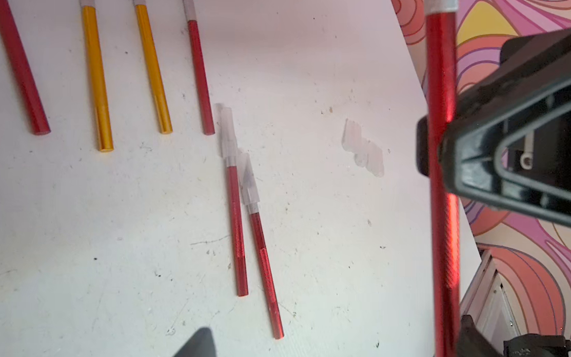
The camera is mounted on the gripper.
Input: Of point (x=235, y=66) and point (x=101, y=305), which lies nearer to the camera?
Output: Point (x=101, y=305)
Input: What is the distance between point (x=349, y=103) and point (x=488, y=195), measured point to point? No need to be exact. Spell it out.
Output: Three hundred sixty-eight millimetres
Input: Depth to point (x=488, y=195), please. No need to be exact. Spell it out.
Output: Eighty-four millimetres
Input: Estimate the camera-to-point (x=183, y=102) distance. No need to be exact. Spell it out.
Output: Two hundred seventy-nine millimetres
